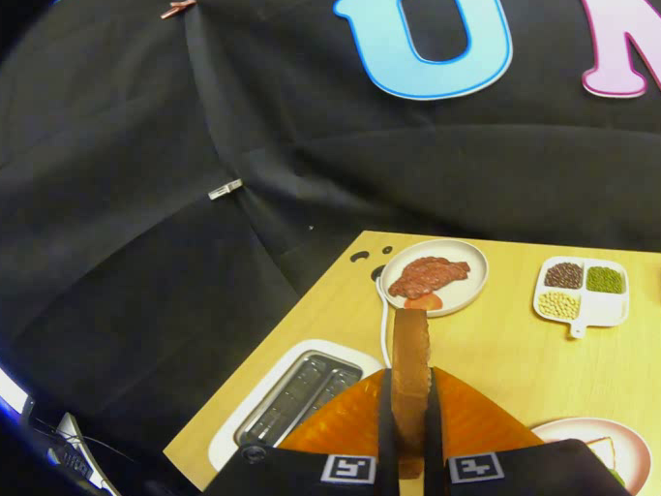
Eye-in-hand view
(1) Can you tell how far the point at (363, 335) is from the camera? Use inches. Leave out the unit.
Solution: 21.0
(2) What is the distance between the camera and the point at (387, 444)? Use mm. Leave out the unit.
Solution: 80
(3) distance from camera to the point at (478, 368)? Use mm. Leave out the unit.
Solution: 378
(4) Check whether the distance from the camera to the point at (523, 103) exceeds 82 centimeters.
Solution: no
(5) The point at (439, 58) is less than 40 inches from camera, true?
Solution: yes
